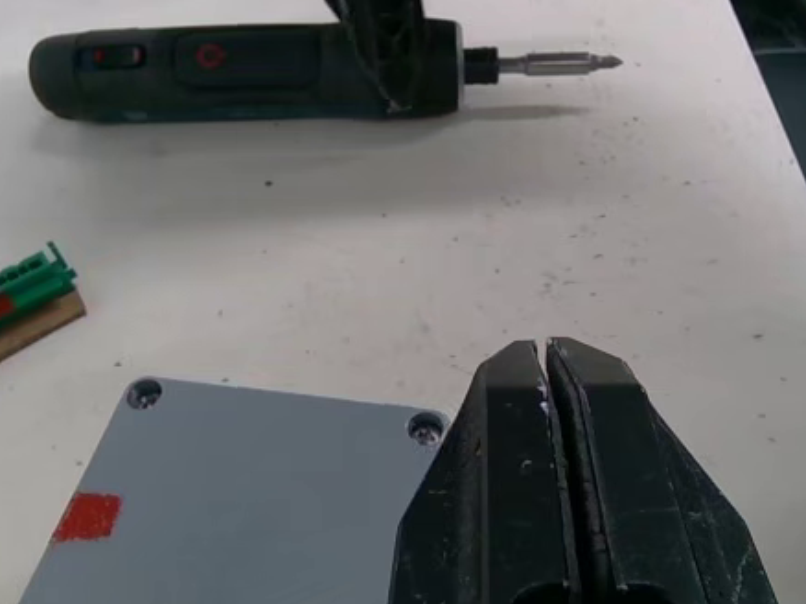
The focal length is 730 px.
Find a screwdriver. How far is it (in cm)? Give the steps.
Position in the image: (282, 70)
Edge pixels: (32, 78), (619, 64)
Span in the image = √((619 - 32)² + (78 - 64)²) = 587 px
Real span ≈ 24.0 cm
Distance from the camera = focal length × real span / span in the image = 730 × 24.0 / 587 = 29.8 cm
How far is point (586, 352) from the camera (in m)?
0.086
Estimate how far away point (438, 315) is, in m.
0.240
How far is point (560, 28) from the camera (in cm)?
35.4
